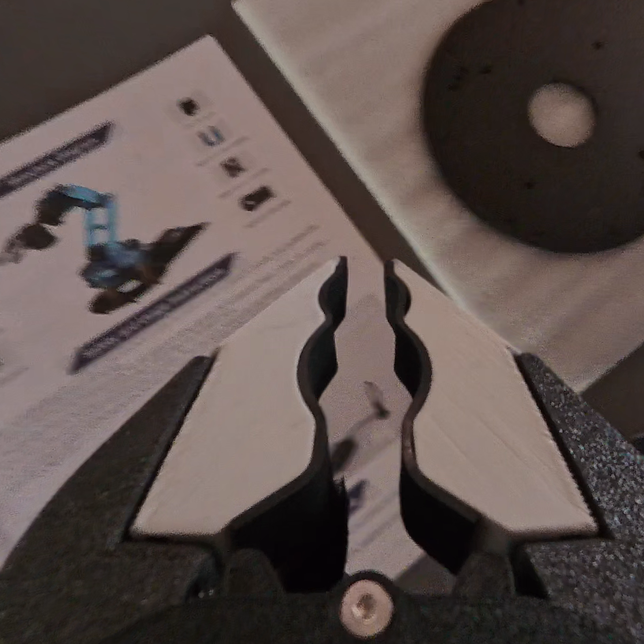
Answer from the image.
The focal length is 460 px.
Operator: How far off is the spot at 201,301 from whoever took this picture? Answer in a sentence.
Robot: The depth is 23.9 cm.
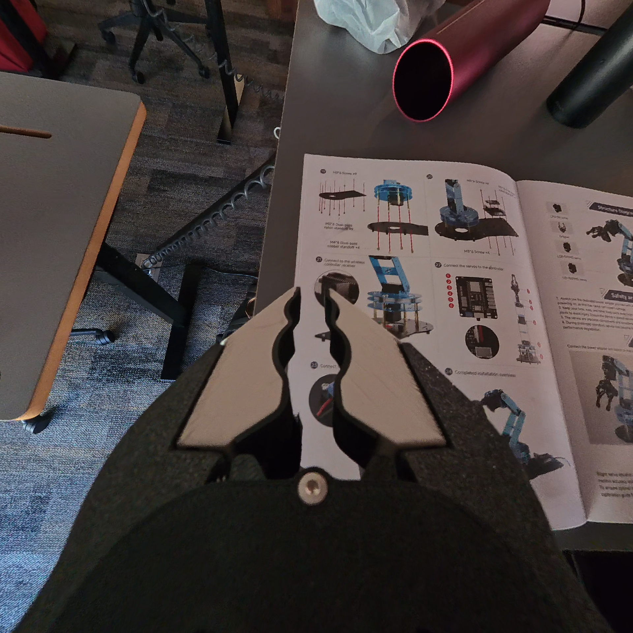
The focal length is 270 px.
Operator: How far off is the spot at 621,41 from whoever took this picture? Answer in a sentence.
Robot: The depth is 23.8 cm.
